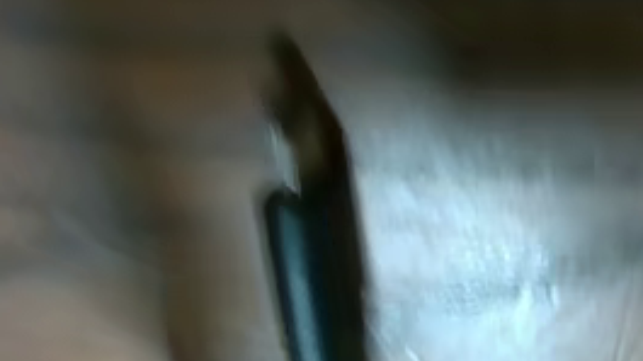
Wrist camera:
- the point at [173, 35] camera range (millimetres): 85
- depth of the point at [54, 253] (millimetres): 102
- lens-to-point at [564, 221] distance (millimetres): 88
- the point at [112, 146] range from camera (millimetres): 93
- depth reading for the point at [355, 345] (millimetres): 102
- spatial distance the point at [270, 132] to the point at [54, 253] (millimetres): 33
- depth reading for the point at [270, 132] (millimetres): 89
